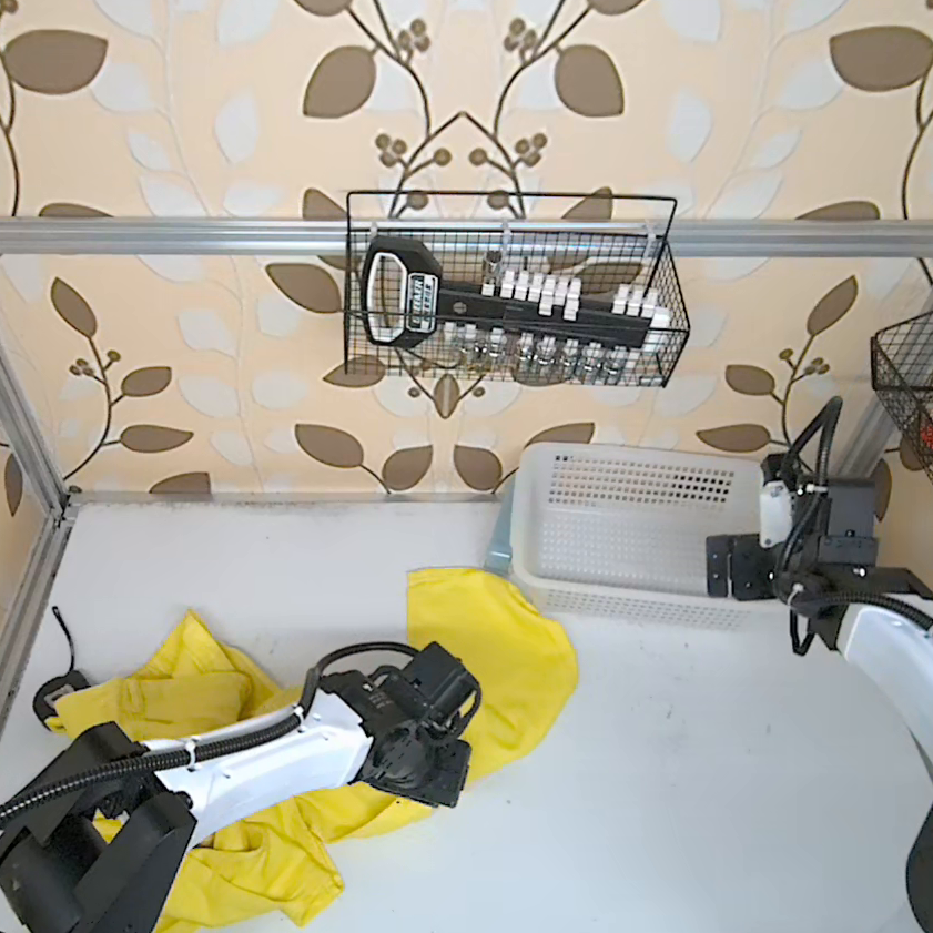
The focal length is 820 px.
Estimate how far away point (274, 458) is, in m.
1.215
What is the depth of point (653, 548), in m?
1.174
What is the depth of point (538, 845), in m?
0.906
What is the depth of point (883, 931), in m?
0.580
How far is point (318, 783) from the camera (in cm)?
60.2
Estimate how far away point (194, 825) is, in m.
0.464
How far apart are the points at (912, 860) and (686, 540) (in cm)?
70.4
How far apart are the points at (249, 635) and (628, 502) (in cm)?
57.6
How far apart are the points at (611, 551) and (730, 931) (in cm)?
51.3
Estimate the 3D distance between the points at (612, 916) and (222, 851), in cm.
40.9
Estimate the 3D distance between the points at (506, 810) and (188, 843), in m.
0.542
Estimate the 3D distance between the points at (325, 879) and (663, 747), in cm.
43.1
